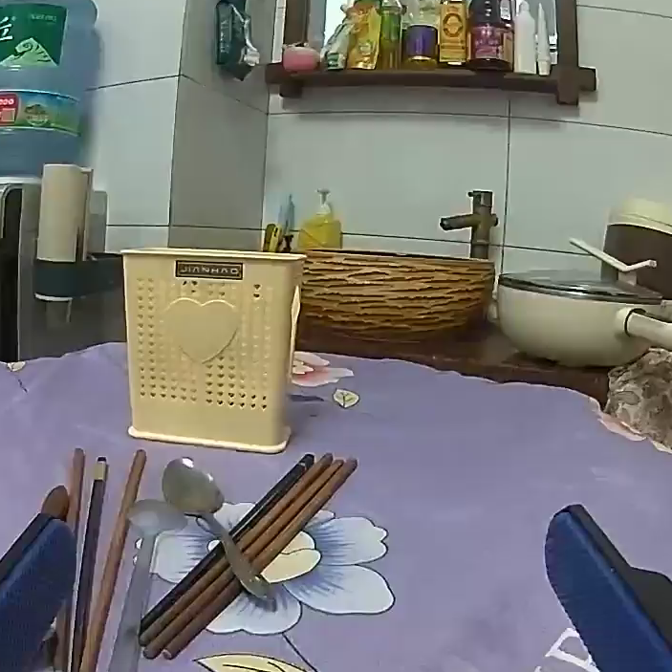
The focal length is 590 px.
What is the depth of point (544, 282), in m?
0.841
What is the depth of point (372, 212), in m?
1.350
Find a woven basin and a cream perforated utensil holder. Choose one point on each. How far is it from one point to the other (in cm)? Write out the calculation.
Woven basin: pixel (379, 295), depth ≈ 93.7 cm
Cream perforated utensil holder: pixel (208, 317), depth ≈ 44.4 cm
Difference in the image plane ≈ 19.5 cm
Depth difference = 93.7 − 44.4 = 49.3 cm
Distance = √(difference in the image plane² + depth difference²) = √(19.5² + 49.3²) = 53.0 cm
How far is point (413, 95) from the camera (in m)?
1.272
